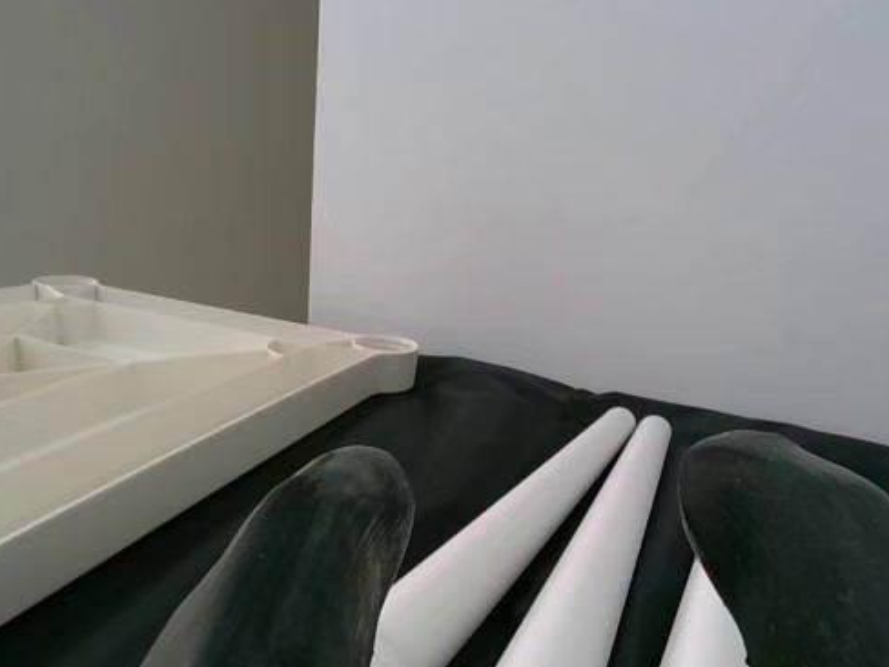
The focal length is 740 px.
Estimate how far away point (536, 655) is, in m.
0.245
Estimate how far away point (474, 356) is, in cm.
69.5
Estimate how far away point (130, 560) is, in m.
0.331
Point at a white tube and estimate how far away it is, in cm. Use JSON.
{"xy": [443, 598], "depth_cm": 28.0}
